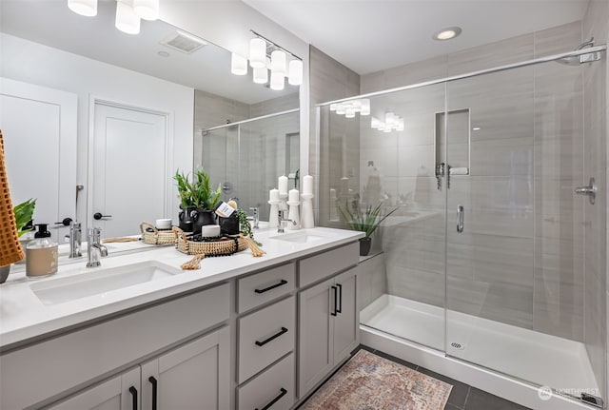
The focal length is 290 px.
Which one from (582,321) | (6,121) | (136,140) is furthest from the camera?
(582,321)

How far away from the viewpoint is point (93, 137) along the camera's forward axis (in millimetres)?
1303

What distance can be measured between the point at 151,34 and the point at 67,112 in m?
0.59

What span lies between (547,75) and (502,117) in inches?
13.8

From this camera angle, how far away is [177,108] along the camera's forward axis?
5.23 ft

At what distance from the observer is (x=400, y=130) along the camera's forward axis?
264cm

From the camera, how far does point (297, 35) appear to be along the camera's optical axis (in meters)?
2.33

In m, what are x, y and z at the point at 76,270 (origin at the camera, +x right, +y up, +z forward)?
(-0.86, -0.25, 1.11)

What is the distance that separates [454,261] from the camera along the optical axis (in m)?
2.42

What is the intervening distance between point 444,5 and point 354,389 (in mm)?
2532

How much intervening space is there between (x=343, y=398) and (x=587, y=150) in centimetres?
216

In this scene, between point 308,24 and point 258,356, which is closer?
point 258,356

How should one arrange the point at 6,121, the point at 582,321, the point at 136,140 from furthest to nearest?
1. the point at 582,321
2. the point at 136,140
3. the point at 6,121

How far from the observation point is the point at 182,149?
1.62 metres

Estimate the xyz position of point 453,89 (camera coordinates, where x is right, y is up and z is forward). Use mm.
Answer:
(1160, 897, 2277)

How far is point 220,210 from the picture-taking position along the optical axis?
1.56 meters

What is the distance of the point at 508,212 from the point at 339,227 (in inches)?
52.4

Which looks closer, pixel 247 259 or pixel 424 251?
pixel 247 259

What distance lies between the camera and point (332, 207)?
2664 millimetres

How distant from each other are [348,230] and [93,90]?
1882mm

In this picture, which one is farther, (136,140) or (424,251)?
(424,251)

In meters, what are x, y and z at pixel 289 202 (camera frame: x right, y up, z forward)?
(-0.11, 0.02, 2.22)

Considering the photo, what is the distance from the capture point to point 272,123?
223cm
